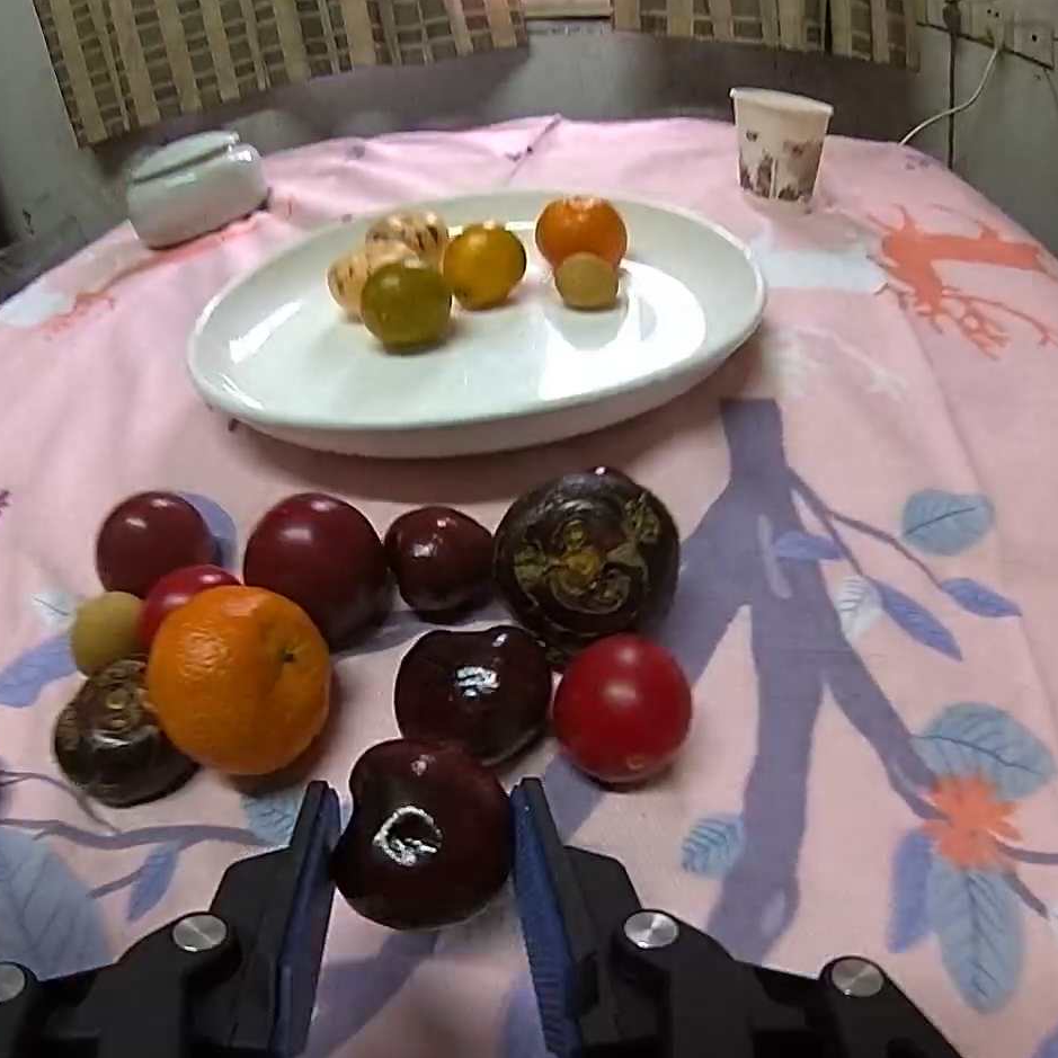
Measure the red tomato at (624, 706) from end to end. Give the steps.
Real span ≈ 3.2 cm
Edge pixels: (589, 777), (656, 644)
Span in pixels = √((656 − 589)² + (777 − 644)²) = 149 px
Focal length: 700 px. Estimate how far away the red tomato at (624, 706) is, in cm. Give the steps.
Distance from the camera = focal length × real span ÷ span in pixels = 700 × 3.2 ÷ 149 = 15.0 cm
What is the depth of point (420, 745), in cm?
12.4
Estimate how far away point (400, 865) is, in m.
0.107
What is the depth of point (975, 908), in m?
0.105
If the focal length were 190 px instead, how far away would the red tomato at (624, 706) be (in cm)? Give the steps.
Distance from the camera = focal length × real span ÷ span in pixels = 190 × 3.2 ÷ 149 = 4.1 cm
